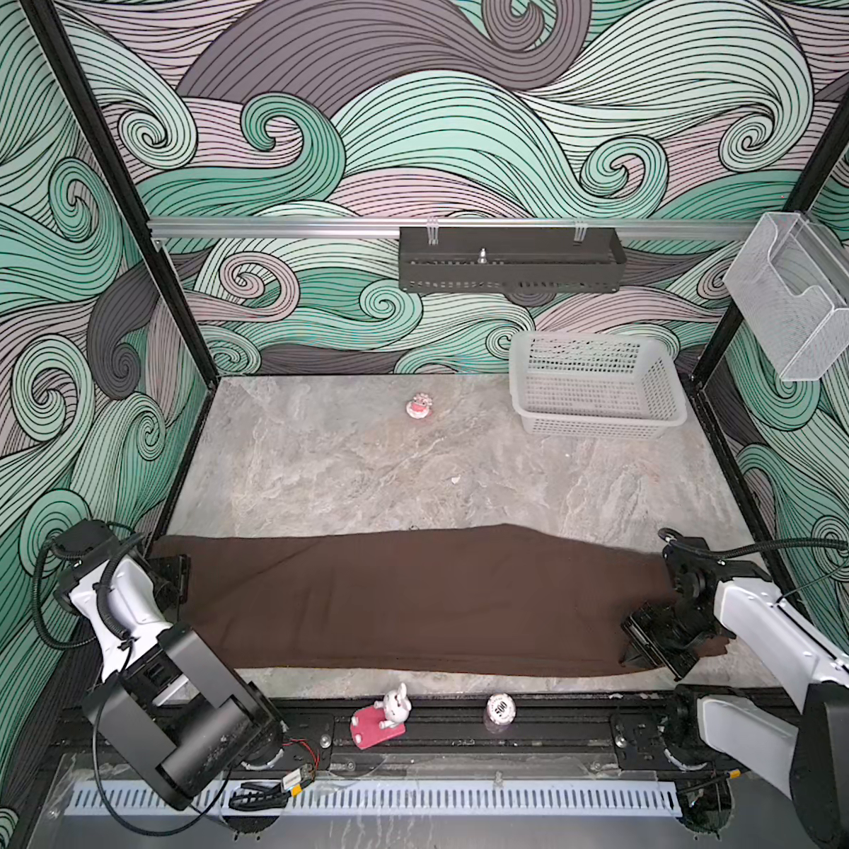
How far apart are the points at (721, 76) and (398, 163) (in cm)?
53.0
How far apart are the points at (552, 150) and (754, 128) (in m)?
0.335
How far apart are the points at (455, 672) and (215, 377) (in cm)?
88.0
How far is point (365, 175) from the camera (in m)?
0.928
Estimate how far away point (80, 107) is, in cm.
81.2
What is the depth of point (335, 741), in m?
0.753
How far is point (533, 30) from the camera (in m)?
0.765
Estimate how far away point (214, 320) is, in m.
1.173
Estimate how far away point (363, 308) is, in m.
1.154
